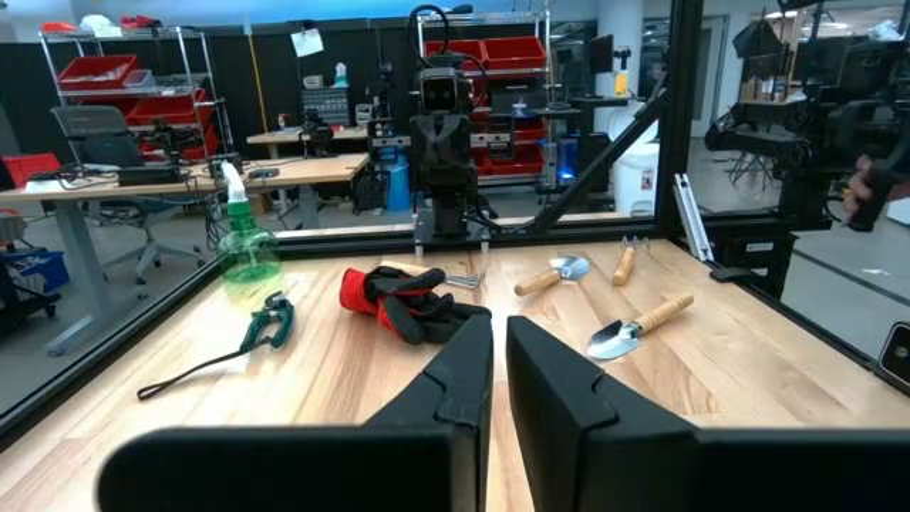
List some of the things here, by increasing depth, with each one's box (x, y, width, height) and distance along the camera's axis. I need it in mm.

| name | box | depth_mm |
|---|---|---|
| red and black glove | [340, 266, 152, 78] | 484 |
| green spray bottle | [218, 162, 62, 121] | 666 |
| red storage bin | [3, 152, 57, 36] | 2120 |
| blue plastic crate | [3, 252, 67, 41] | 2847 |
| black office chair | [51, 105, 154, 179] | 3046 |
| white bucket | [613, 144, 47, 72] | 3807 |
| red storage bin | [57, 55, 81, 36] | 4130 |
| red storage bin | [127, 88, 85, 37] | 4264 |
| metal shelving rack | [40, 27, 195, 132] | 4339 |
| red storage bin | [482, 37, 64, 33] | 4466 |

